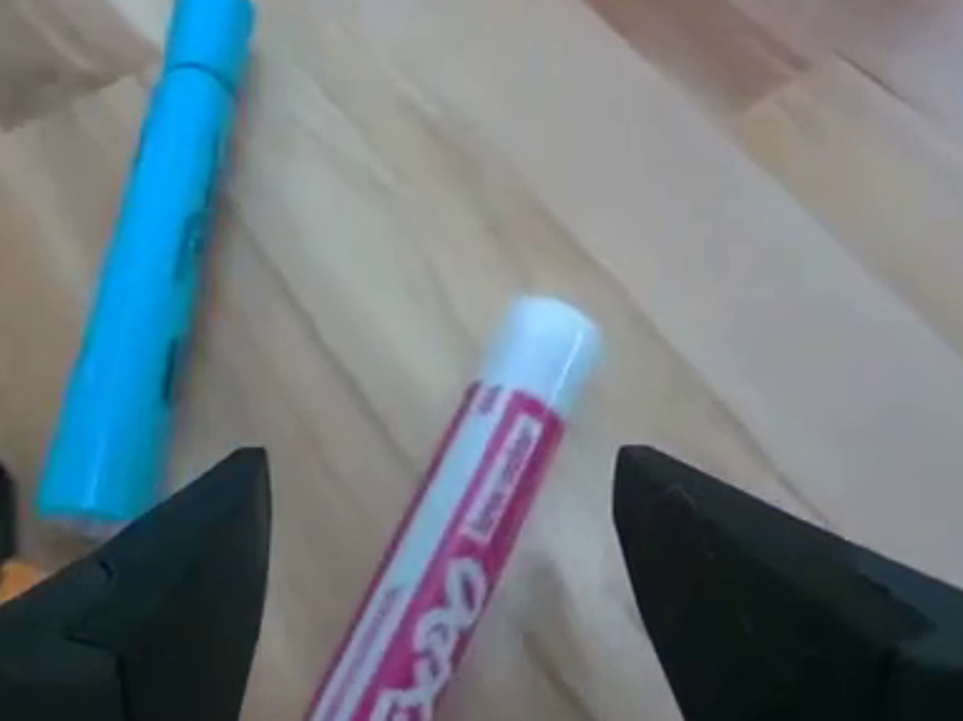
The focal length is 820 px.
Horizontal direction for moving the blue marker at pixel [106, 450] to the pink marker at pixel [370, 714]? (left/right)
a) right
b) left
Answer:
a)
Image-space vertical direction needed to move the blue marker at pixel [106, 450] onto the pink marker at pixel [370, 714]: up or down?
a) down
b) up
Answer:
a)
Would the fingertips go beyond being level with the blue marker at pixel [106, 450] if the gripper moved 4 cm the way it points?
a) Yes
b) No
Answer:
a)
